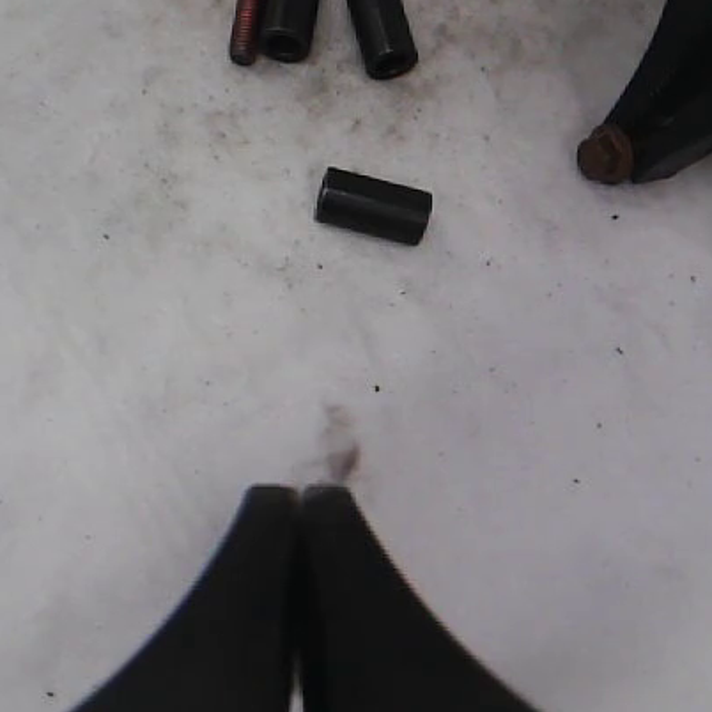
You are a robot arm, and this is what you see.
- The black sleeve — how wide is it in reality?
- 0.7 inches
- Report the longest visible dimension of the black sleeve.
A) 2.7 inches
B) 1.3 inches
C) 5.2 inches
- B)
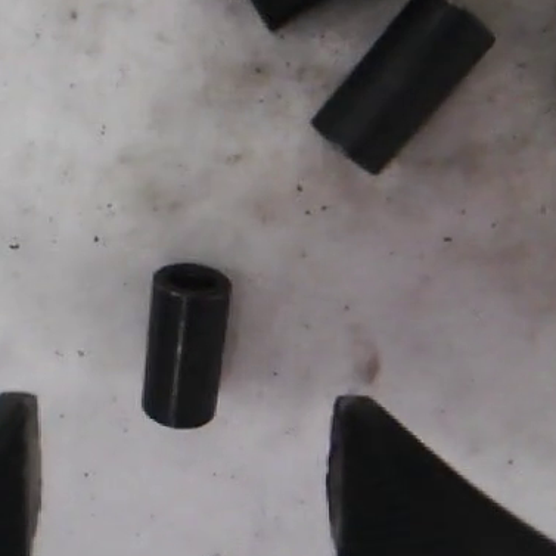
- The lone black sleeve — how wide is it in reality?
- 0.7 inches
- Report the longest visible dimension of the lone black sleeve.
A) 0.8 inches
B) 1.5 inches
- B)
